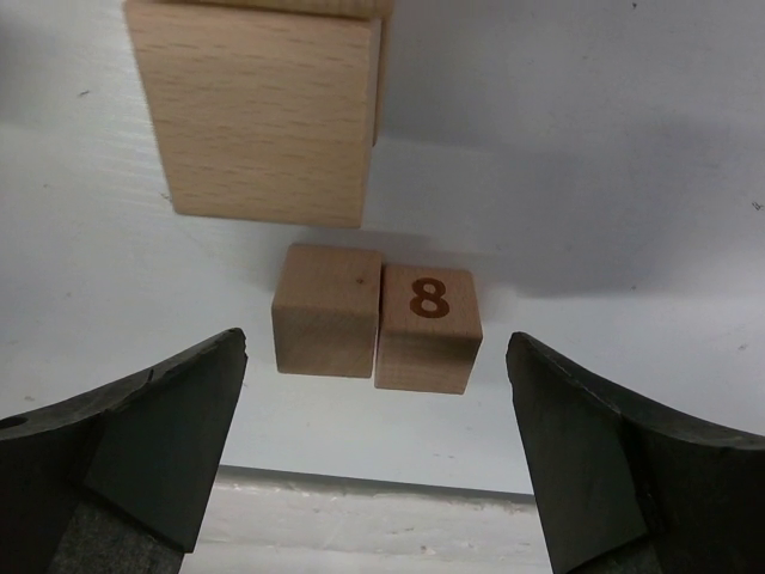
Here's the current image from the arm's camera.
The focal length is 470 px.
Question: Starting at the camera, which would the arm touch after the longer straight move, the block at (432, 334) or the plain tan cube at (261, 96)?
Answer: the block

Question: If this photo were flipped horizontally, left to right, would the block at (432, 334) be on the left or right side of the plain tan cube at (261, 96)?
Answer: left

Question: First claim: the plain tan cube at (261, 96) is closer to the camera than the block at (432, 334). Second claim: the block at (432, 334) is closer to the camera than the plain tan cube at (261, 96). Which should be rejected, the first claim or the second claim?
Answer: the second claim

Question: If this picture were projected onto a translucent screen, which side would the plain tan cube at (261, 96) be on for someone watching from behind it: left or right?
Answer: right

